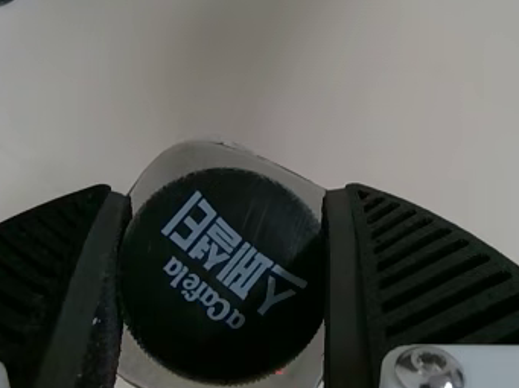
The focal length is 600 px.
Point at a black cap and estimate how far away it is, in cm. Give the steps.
Location: (224, 247)
Opposite edges: (222, 169), (222, 382)
Span in the image = 382 - 169 = 213 px
True span: about 3.9 cm
Depth = focal length * true span / span in the image = 600 * 3.9 / 213 = 11.0 cm
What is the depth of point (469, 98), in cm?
34.3
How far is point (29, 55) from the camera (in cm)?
33.9
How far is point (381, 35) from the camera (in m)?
0.355
